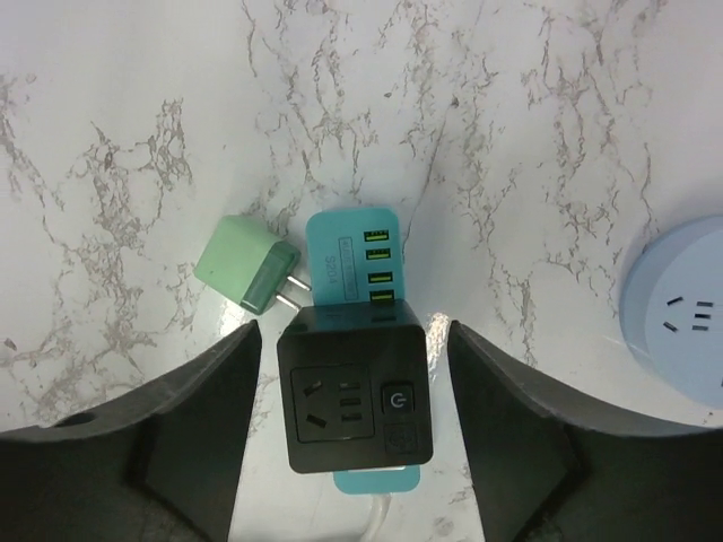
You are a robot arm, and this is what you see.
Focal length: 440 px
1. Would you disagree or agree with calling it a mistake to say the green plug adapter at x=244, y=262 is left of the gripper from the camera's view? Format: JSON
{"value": "disagree"}
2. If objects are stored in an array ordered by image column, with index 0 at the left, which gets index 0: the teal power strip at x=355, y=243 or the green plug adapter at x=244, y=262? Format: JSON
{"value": "the green plug adapter"}
